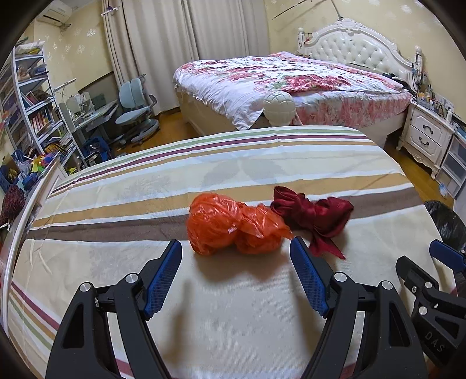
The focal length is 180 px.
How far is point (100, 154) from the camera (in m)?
1.222
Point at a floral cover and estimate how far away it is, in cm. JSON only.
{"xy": [331, 94], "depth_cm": 52.0}
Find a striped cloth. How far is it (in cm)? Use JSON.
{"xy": [235, 315], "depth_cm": 10.4}
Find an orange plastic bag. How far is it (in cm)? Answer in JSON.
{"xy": [219, 221], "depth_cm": 11.2}
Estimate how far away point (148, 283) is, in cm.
6.9
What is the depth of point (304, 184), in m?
0.181
